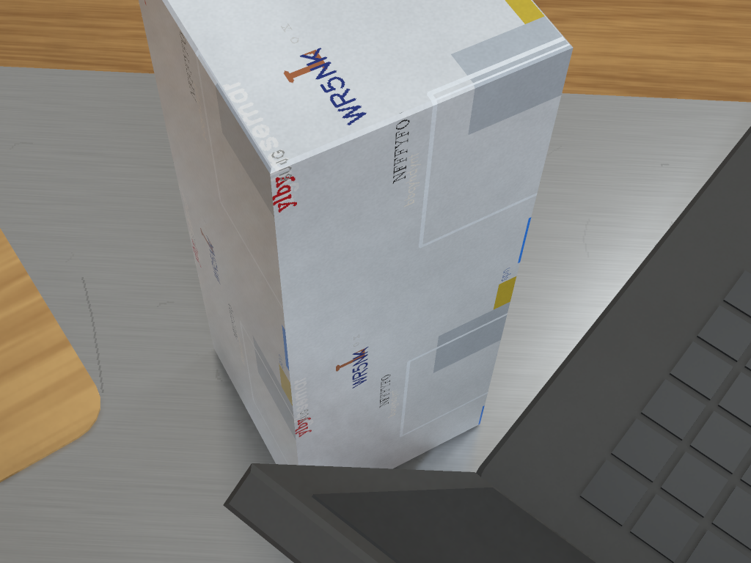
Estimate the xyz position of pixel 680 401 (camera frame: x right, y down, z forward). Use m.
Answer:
(0.104, 0.041, 0.377)

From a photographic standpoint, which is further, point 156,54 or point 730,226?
point 730,226

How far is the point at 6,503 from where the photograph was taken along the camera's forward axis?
366mm

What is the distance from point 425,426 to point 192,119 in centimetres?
14.6

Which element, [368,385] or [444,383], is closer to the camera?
[368,385]

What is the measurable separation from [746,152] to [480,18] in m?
0.24

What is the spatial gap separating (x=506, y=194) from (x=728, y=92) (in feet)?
4.21

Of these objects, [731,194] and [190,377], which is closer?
[190,377]

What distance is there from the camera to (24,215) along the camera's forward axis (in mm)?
427

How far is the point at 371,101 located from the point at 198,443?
0.20 m

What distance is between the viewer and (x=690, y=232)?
0.41 meters

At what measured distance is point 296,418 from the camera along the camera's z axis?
30.2cm

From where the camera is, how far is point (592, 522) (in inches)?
13.98

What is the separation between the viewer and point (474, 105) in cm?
22.5

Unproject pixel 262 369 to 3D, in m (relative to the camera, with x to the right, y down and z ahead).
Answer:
(-0.032, 0.025, 0.316)

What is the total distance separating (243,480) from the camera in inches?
6.82

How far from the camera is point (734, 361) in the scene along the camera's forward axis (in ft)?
1.27
